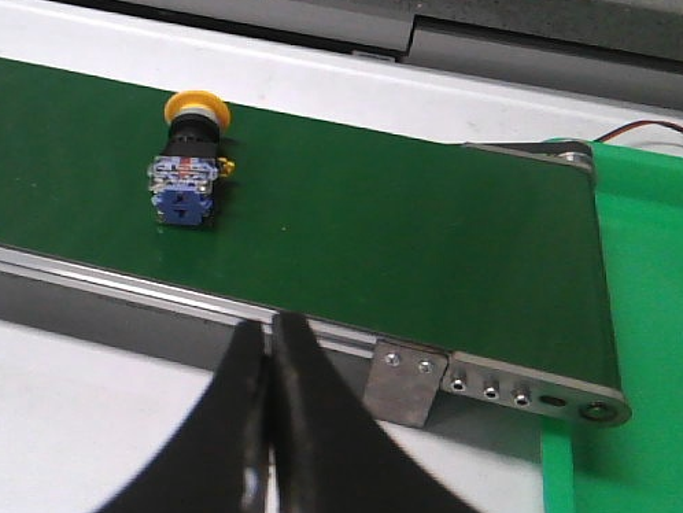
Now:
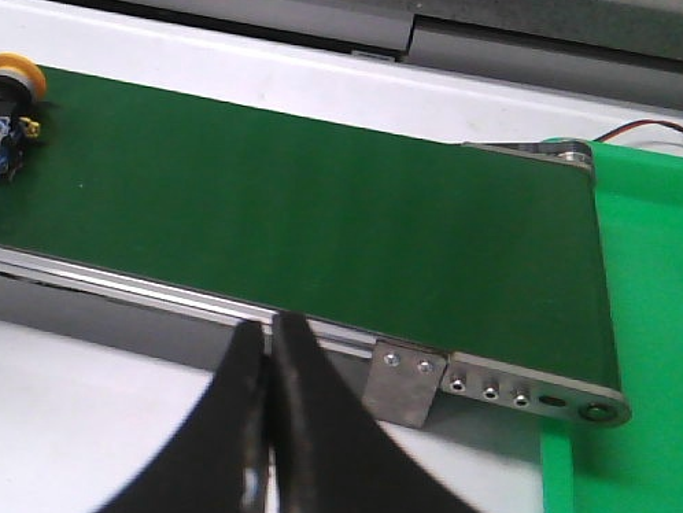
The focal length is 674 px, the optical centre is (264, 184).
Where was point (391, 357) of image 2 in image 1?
[392, 357]
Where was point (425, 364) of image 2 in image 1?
[426, 363]
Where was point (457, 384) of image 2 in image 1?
[458, 384]
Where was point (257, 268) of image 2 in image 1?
[258, 268]
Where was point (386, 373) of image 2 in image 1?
[386, 373]
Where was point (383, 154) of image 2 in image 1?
[384, 154]
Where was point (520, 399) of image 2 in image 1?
[521, 399]
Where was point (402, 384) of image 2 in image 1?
[403, 384]
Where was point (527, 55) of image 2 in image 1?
[527, 56]
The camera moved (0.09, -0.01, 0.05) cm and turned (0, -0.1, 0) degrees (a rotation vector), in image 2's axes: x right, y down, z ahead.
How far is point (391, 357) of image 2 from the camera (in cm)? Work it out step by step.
In image 1: (392, 357)
Lens distortion: small
Corrected for the turn = (392, 357) rotated by (0, 0.1, 0) degrees = (393, 357)
Disparity in x = 393 − 391 = 2 px, too small to triangulate
Depth ≈ 31.6 cm
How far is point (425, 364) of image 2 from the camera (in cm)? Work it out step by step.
In image 1: (426, 363)
Lens distortion: small
Corrected for the turn = (426, 363) rotated by (0, 0.1, 0) degrees = (427, 363)
Disparity in x = 427 − 425 = 2 px, too small to triangulate
Depth ≈ 31.2 cm
